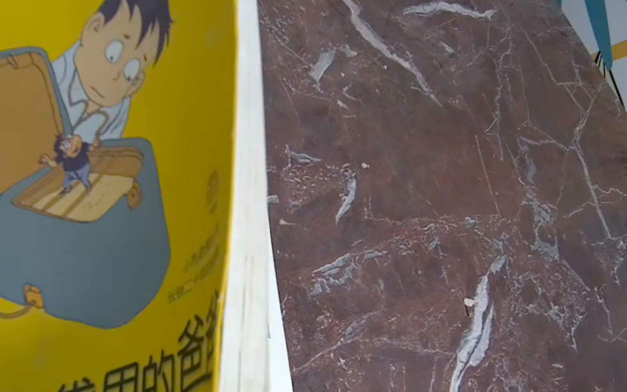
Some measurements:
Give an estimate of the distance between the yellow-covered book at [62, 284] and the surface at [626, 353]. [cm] 39.6 cm.
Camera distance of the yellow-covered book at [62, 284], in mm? 118 mm.
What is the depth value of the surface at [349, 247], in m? 0.247 m.
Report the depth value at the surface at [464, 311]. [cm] 27.9 cm.
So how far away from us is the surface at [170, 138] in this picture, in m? 0.115 m.
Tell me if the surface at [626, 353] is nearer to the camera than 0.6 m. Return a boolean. True
